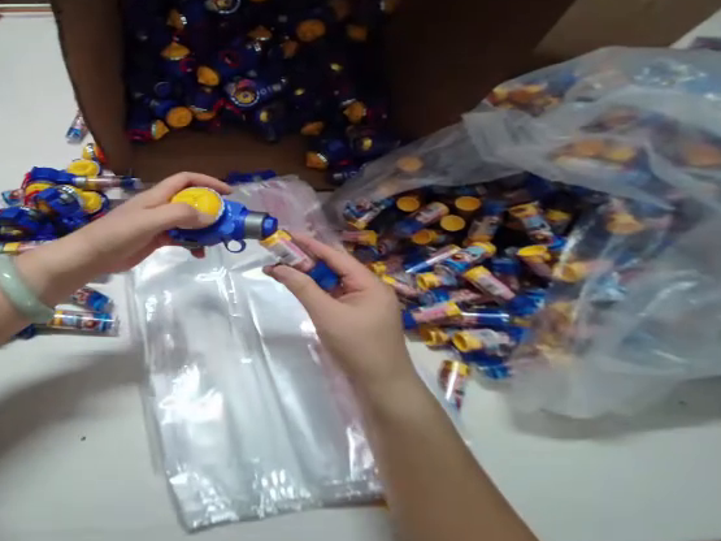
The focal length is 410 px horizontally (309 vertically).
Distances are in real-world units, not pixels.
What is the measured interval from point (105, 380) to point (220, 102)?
0.463 metres

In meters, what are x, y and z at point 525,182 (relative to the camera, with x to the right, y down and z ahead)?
(0.166, -0.129, 0.532)

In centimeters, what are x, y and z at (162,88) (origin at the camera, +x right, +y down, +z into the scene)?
(-24.0, -31.2, 45.3)

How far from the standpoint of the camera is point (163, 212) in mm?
247

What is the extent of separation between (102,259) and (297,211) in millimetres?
302

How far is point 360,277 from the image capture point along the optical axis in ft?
1.040

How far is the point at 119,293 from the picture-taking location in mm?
415

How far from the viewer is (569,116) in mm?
396

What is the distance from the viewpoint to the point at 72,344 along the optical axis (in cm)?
38.0

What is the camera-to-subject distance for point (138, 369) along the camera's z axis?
1.292 ft

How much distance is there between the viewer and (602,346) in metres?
0.475

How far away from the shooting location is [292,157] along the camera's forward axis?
58.8 cm

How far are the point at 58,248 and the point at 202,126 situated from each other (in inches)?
16.29

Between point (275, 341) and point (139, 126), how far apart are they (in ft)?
1.359

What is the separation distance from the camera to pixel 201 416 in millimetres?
394

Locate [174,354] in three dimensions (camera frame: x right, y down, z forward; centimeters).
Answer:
(-17.5, 11.5, 40.5)
